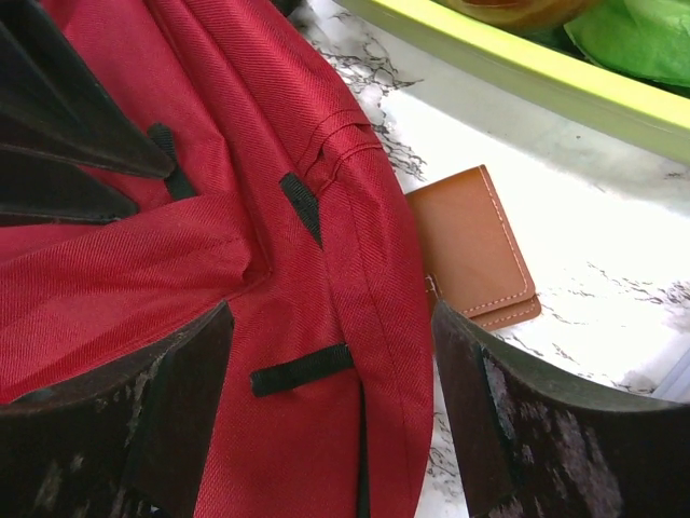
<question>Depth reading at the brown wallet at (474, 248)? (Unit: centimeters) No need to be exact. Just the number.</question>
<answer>20</answer>
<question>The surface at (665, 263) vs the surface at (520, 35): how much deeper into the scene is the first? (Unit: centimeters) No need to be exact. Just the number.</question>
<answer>4</answer>
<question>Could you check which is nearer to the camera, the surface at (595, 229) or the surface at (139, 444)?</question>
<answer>surface at (139, 444)</answer>
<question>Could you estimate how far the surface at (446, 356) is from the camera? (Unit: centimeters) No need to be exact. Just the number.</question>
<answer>13</answer>
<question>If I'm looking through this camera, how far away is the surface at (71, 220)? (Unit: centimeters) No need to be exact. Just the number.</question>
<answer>18</answer>
